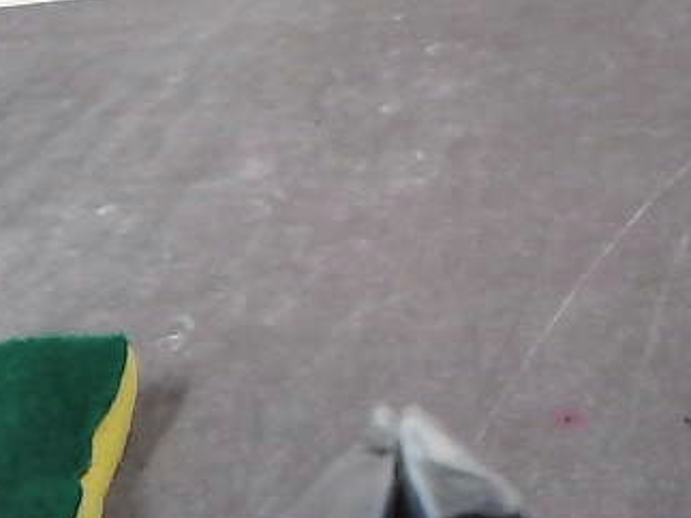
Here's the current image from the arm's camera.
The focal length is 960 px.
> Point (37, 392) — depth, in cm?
31 centimetres.
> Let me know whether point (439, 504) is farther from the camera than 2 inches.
Yes.
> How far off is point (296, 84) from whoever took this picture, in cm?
58 centimetres.
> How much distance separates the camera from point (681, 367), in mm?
314 millimetres.
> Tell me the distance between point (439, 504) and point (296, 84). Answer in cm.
50 centimetres.
